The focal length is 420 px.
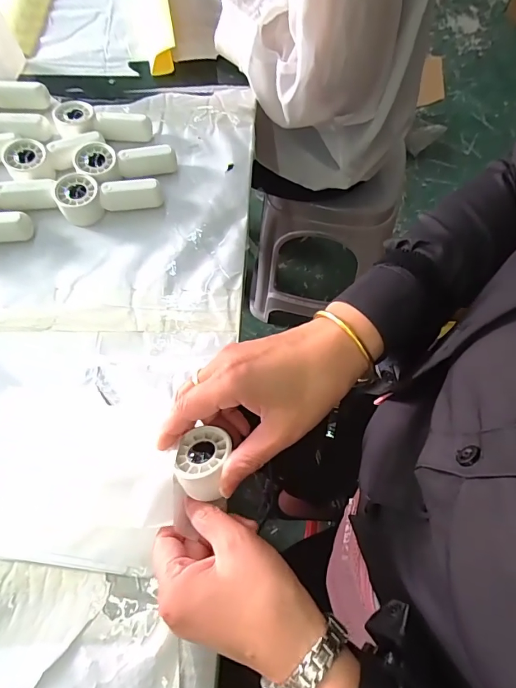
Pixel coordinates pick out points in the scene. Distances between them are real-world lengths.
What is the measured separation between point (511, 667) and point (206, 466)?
199mm

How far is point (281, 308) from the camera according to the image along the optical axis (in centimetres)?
115.1

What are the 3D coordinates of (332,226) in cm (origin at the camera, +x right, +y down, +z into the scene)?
(15.4, -24.2, 86.4)

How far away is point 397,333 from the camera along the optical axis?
308mm

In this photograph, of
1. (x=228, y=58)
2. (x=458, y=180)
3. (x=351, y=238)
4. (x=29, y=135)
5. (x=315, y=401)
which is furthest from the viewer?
(x=458, y=180)

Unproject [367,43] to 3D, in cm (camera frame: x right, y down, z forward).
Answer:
(13.3, -36.3, 50.6)

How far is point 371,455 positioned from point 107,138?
469 mm

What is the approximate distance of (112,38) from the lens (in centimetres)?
61.8

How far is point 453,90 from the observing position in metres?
1.62

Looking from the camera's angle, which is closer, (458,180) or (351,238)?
(351,238)

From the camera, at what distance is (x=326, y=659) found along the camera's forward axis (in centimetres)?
22.5

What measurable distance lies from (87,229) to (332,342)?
1.069 feet

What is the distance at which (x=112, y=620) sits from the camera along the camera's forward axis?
0.31 meters

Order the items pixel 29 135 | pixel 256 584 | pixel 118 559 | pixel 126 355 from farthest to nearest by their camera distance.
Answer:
pixel 29 135 → pixel 126 355 → pixel 118 559 → pixel 256 584

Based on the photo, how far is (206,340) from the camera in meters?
0.41

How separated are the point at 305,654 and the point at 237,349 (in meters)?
0.18

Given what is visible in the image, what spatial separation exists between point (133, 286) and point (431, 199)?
1.30 metres

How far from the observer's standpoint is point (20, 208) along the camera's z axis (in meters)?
0.46

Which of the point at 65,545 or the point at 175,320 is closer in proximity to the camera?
the point at 65,545

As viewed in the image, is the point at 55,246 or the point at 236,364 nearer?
the point at 236,364

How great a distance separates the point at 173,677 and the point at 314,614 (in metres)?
0.14

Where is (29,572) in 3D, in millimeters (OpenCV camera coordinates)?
(-178, 178, 327)

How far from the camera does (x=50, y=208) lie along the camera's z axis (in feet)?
1.53
